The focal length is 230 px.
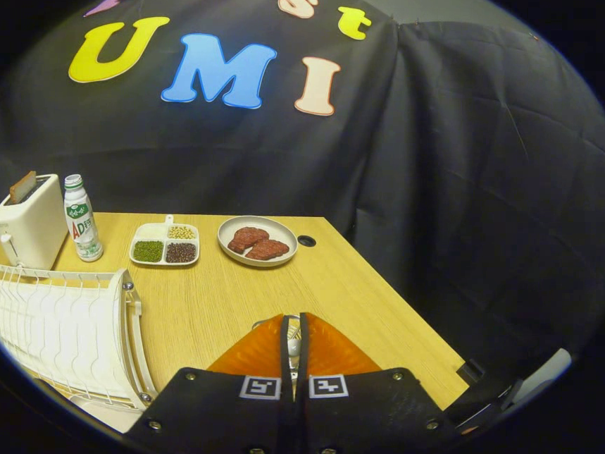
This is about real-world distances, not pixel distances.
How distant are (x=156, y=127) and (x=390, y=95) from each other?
3.231 ft

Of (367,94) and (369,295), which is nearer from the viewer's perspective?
(369,295)

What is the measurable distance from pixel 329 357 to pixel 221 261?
1.372 ft

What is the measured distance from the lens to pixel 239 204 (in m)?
0.835

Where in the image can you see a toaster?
(29, 222)

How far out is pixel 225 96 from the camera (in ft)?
2.001

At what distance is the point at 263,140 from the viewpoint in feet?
2.503

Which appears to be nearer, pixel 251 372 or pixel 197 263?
pixel 251 372

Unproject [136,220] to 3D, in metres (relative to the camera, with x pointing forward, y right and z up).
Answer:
(0.487, -0.428, 0.019)

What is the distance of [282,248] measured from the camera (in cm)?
53.6

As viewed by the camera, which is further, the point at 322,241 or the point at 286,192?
the point at 286,192

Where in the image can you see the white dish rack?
(59, 326)

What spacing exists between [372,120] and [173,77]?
827 mm

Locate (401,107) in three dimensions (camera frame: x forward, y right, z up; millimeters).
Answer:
(831, 447, 609)

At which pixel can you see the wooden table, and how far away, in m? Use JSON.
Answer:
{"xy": [214, 301], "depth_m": 0.363}

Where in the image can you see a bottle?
[82, 218]

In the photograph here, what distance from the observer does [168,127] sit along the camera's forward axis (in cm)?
56.2

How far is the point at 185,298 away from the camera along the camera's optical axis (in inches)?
13.66

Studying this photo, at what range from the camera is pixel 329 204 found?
1.013 meters

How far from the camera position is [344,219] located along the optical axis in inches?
41.91

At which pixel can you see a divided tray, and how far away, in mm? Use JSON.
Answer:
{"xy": [165, 244], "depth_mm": 434}

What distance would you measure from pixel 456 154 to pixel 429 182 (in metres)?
0.173
